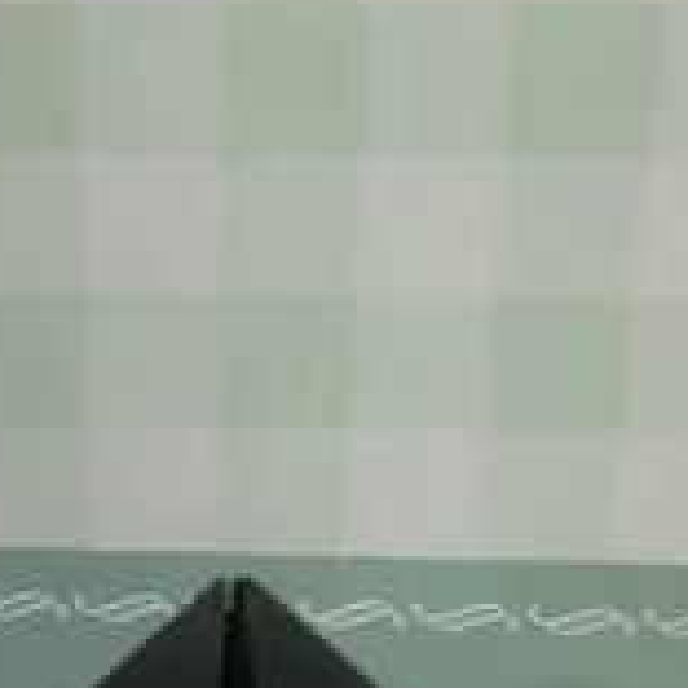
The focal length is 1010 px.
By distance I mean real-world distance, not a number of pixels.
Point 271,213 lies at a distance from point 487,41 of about 7.8 centimeters.
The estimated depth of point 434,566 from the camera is 32.8 centimeters.
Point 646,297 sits 32.1 centimeters from the camera.
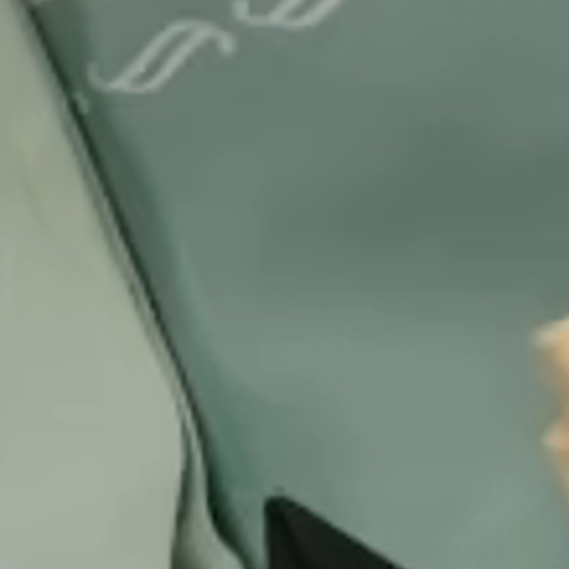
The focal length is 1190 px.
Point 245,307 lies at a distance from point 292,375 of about 1.6 centimeters.
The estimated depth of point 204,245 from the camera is 22.9 centimeters.
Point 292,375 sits 22.9 centimeters from the camera.
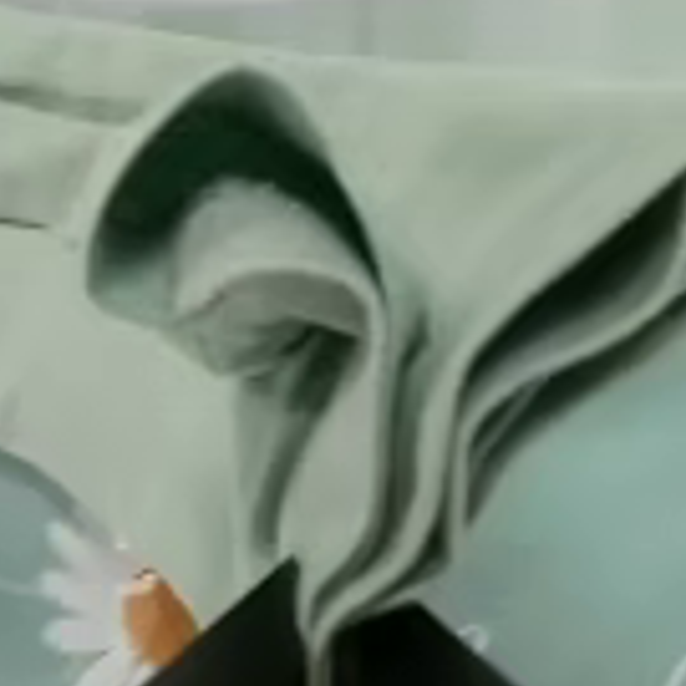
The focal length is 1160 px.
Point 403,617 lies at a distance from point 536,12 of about 22.0 centimeters.
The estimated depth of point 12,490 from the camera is 38.8 centimeters.
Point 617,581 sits 34.0 centimeters from the camera.
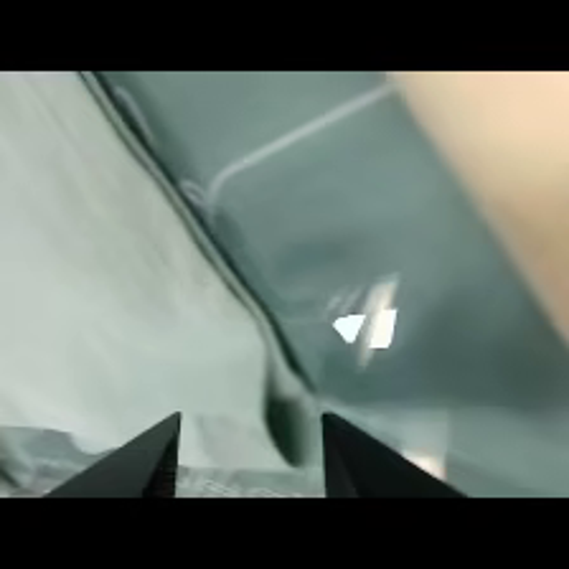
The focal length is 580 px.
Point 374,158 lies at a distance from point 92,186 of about 9.2 centimeters.
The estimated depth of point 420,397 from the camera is 16.1 centimeters.
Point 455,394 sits 15.2 centimeters from the camera.
